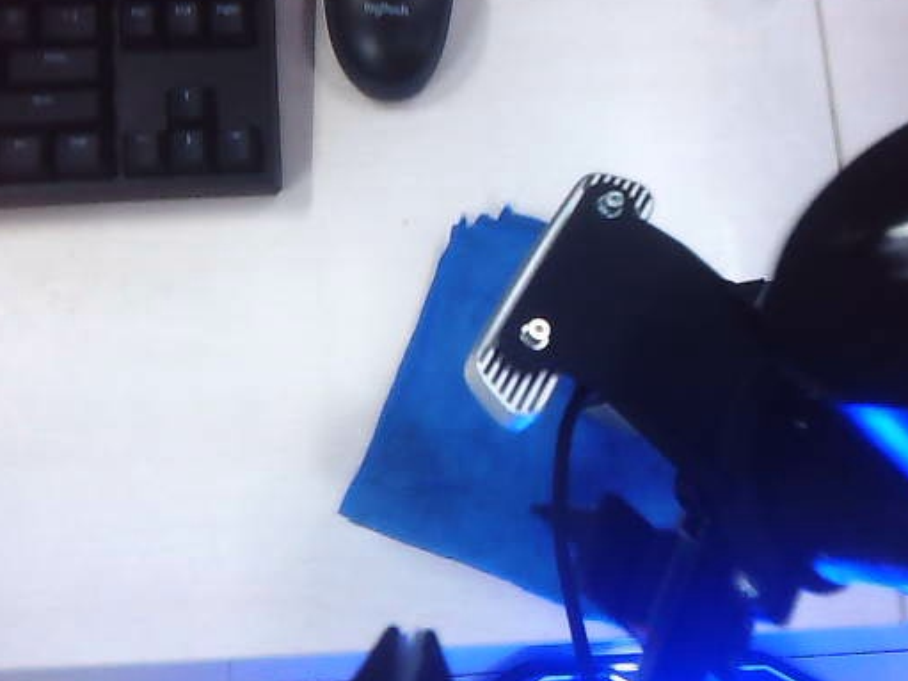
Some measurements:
Which way should a virtual pan shift the view, right or left, so that the black keyboard near x=82, y=50 drifts toward the centre?
left
If you had to point to where the black keyboard near x=82, y=50 is, would you point right or left of centre?
left
